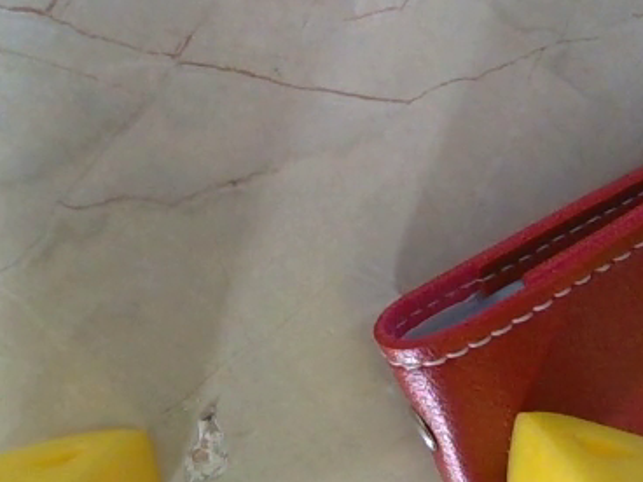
the depth at the spot at pixel (633, 416)?
A. 9.6 cm
B. 6.5 cm
Answer: A
What is the depth value of the spot at pixel (140, 343)?
A. 13.9 cm
B. 8.8 cm
Answer: B
the depth at the spot at pixel (9, 423)?
A. 8.6 cm
B. 16.9 cm
C. 33.3 cm
D. 4.4 cm
Answer: A
